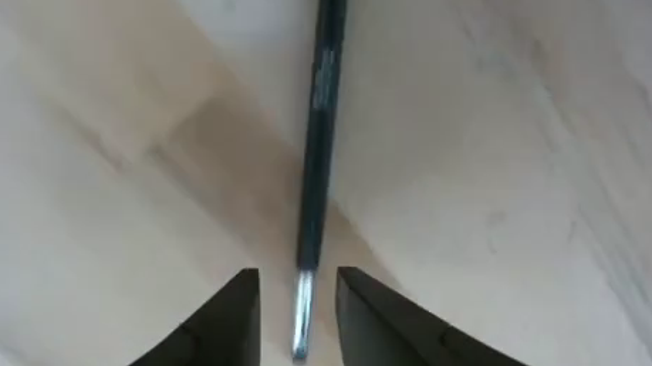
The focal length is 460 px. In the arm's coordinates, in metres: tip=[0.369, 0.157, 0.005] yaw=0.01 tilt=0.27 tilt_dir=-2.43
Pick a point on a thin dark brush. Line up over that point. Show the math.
Thin dark brush: at (317, 148)
Going straight down, the gripper lands at: (309, 263)
Offset right in the picture: about 0.000 m
Offset up in the picture: about 0.032 m
Picture right, in the arm's axes = (cos(yaw), sin(yaw)) = (cos(0.01), sin(0.01)) = (1.000, 0.010)
Picture up, in the arm's axes = (-sin(yaw), cos(yaw)) = (-0.010, 1.000)
Move = offset right * picture right + offset up * picture up = 0.000 * (1.000, 0.010) + 0.032 * (-0.010, 1.000) = (0.000, 0.032) m
New position = tip + move = (0.369, 0.157) + (0.000, 0.032) = (0.369, 0.189) m
Distance to move = sqrt(0.000^2 + 0.032^2) = 0.032 m
Lined up to begin with (within 0.02 m)? 0.032 >= 0.02, so no
